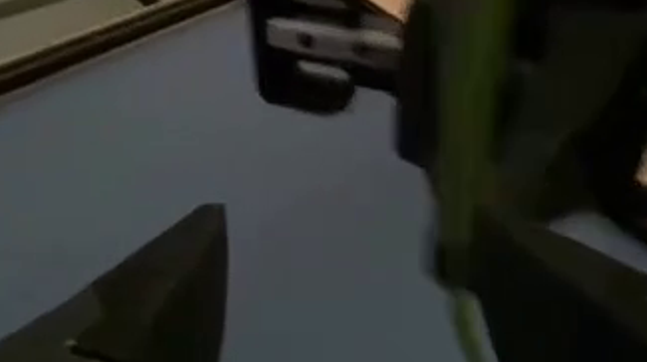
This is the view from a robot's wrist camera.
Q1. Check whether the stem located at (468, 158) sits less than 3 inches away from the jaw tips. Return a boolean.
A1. true

